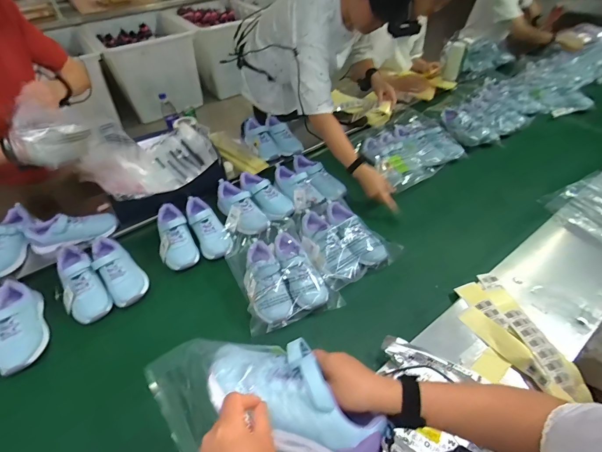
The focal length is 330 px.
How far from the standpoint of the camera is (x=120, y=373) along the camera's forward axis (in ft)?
2.474

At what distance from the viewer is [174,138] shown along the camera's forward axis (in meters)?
1.233

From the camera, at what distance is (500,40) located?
195.8 centimetres

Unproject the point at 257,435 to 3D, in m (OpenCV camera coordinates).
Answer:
(-0.043, 0.206, 0.323)

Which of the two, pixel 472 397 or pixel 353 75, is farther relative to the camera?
pixel 353 75

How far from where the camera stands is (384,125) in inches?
50.41

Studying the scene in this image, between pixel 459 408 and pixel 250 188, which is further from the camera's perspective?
pixel 250 188

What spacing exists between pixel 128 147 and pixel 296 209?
526 mm

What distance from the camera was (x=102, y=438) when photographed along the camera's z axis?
2.209 ft

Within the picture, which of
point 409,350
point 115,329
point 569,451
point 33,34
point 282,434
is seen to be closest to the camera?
point 569,451

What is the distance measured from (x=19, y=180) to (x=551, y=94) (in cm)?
211.7

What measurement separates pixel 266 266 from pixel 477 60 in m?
2.039

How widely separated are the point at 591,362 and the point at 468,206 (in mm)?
668

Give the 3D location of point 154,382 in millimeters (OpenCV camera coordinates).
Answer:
(-268, 287, 601)

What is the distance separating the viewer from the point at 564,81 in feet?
4.682

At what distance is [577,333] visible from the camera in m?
0.766

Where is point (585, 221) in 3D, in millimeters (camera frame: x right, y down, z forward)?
(830, -14, 954)

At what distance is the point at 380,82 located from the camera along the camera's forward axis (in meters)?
1.262

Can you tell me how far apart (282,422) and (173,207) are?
2.611 feet

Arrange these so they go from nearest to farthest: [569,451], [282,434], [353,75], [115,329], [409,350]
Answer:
[569,451] < [282,434] < [409,350] < [115,329] < [353,75]

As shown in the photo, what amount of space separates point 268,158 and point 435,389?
1013 mm

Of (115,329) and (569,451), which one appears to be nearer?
(569,451)

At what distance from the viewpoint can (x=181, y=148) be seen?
48.01 inches
